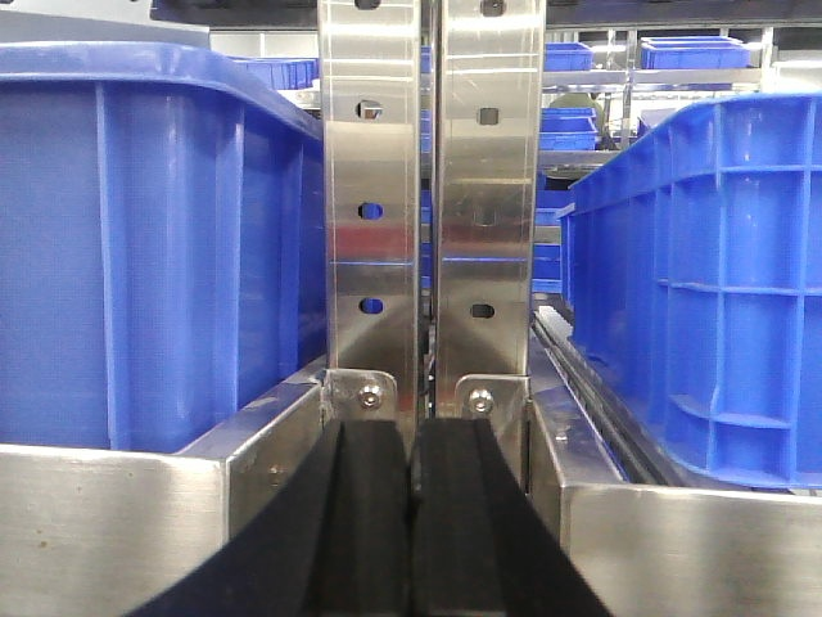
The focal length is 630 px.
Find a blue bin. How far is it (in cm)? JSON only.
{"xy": [698, 260], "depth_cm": 29.4}
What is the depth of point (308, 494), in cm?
8.7
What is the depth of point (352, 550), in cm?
7.9
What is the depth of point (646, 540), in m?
0.209
